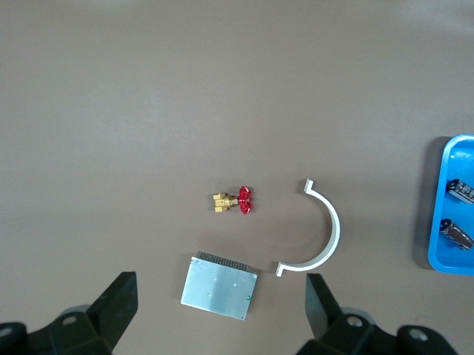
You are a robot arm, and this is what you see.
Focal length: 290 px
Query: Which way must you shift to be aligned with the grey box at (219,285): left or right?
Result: I'm going with left.
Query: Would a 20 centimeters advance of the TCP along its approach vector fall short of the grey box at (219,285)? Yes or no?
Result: Yes
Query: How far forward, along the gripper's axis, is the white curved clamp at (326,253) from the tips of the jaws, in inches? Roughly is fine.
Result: Around 15 inches to go.
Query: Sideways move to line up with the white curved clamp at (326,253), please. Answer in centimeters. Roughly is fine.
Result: 18 centimeters to the right, more or less.
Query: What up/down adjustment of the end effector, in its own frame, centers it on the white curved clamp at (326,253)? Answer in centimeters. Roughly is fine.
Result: Move 11 centimeters down.
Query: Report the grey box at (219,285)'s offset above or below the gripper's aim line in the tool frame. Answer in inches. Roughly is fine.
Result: Move the gripper 7 inches down.
